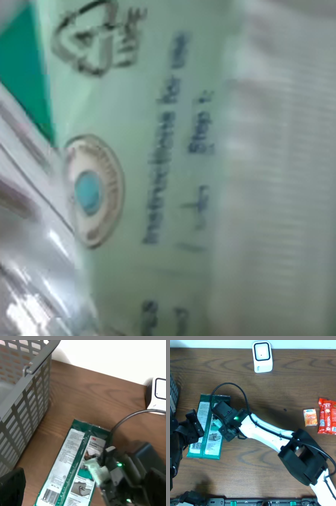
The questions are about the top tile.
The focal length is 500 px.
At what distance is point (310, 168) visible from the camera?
0.264ft

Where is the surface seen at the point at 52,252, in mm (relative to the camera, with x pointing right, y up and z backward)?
(-24, -18, -108)

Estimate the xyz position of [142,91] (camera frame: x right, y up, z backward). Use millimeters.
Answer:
(-4, 13, -90)

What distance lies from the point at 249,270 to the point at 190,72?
0.036 metres

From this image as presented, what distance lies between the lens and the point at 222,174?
0.082m

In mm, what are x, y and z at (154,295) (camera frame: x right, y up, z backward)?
(-2, -21, -82)

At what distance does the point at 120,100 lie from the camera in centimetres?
9.1

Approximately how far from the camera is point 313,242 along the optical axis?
0.079m

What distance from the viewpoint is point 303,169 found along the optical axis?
80 mm

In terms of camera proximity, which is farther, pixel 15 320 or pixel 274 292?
pixel 15 320

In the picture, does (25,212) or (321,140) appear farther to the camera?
(25,212)

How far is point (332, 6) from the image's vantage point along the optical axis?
0.088 metres

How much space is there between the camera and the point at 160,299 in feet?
0.268

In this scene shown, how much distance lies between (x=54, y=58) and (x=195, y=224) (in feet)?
0.138

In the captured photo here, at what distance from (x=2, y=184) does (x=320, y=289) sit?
0.070 metres

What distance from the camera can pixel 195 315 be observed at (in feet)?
0.261

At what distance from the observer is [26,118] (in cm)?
10.8

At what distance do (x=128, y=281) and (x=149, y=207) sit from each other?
1.3 cm

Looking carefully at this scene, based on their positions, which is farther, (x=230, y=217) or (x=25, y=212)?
(x=25, y=212)
